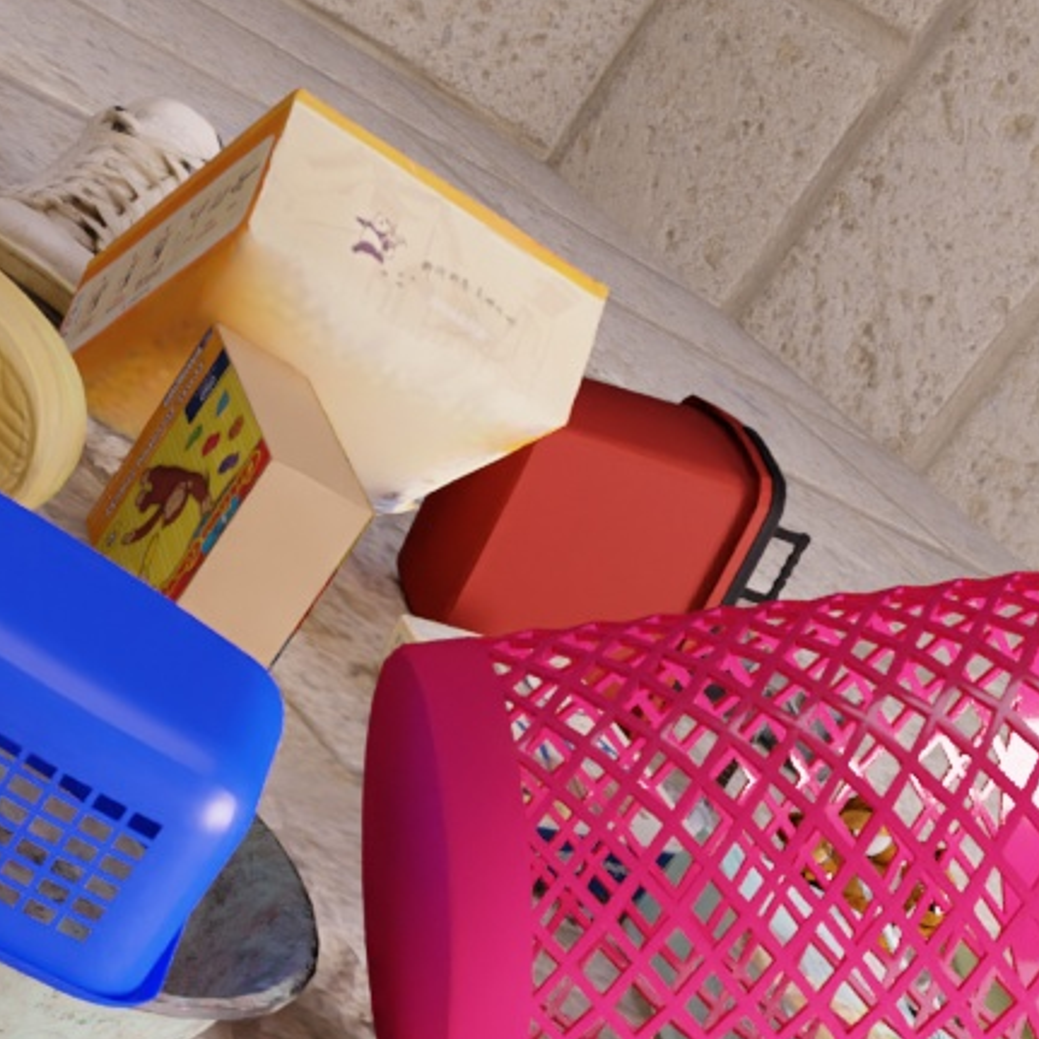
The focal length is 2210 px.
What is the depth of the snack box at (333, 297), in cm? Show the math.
Endpoints: (170, 193), (554, 432)
Real span ≈ 17.8 cm
Apparent span = √((554 - 170)² + (432 - 193)²) = 452 px
Depth = focal length · real span / apparent span = 2210 · 17.8 / 452 = 87.0 cm
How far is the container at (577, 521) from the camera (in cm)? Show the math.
Endpoints: (397, 579), (809, 534)
Real span ≈ 18.6 cm
Apparent span = √((809 - 397)² + (579 - 534)²) = 414 px
Depth = focal length · real span / apparent span = 2210 · 18.6 / 414 = 99.3 cm
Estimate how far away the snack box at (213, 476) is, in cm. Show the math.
Endpoints: (301, 377), (156, 590)
Real span ≈ 8.8 cm
Apparent span = √((301 - 156)² + (590 - 377)²) = 258 px
Depth = focal length · real span / apparent span = 2210 · 8.8 / 258 = 75.4 cm
